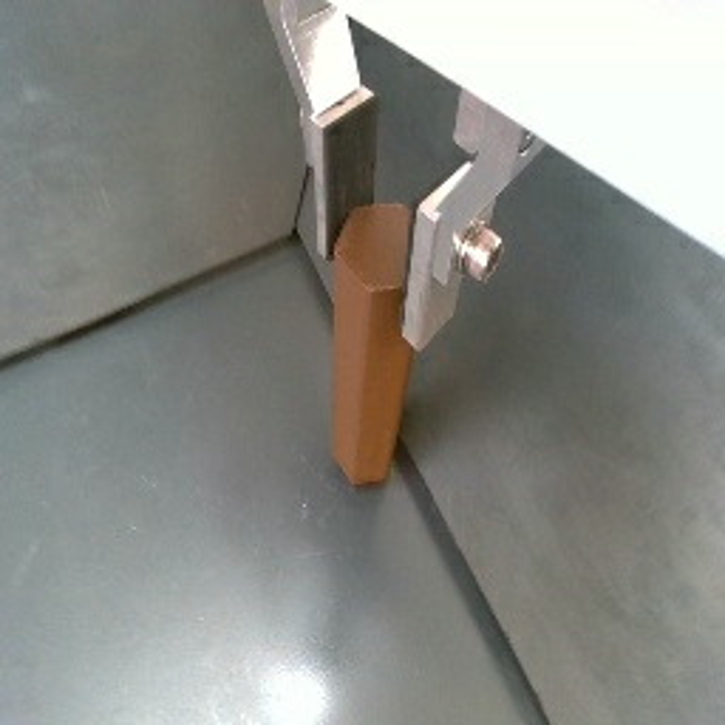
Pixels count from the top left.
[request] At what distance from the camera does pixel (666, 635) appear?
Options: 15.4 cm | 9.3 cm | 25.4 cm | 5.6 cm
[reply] 15.4 cm
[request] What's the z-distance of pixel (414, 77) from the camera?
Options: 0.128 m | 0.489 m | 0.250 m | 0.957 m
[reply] 0.250 m
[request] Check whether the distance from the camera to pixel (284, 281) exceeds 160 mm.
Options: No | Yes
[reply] Yes
